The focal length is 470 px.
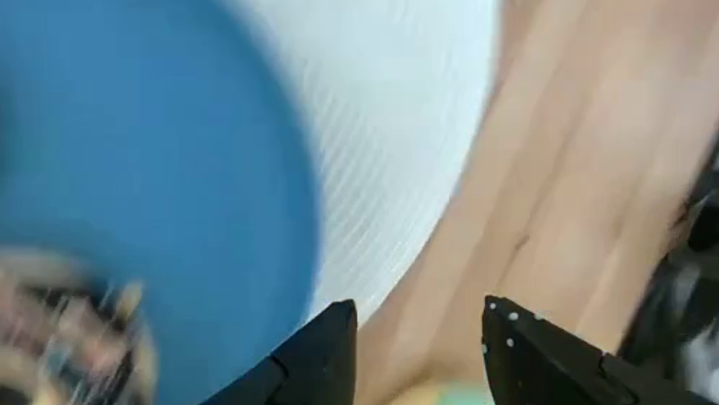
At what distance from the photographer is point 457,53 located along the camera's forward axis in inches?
8.38

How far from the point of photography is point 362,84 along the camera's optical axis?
7.74 inches

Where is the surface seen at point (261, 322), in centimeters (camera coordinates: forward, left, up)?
(17.0, 3.6, -4.4)

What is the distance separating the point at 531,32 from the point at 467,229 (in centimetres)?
10.3

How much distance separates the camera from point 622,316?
28.1 centimetres

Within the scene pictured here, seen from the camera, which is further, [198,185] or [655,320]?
[655,320]

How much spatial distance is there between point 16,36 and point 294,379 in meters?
0.137

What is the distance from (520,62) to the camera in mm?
232

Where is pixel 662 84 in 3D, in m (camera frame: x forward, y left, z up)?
(0.273, -0.180, 0.070)

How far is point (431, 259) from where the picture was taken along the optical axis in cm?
22.1

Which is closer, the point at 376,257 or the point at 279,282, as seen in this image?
the point at 279,282

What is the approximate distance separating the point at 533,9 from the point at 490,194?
0.094m

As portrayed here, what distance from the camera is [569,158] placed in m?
0.250

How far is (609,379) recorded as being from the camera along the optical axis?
0.063 meters

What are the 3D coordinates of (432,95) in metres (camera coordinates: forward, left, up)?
(0.211, -0.033, 0.048)

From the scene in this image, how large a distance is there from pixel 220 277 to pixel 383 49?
0.114 metres

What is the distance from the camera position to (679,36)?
279 mm

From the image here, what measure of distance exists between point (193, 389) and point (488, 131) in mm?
171

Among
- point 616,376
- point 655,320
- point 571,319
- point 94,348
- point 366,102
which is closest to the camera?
point 616,376

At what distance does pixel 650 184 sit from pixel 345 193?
0.665ft

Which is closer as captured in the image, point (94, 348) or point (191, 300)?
point (94, 348)

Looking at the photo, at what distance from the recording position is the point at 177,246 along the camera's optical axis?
0.532 feet

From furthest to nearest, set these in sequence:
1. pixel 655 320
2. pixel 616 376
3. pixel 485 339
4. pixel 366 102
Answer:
pixel 655 320 > pixel 366 102 > pixel 485 339 > pixel 616 376
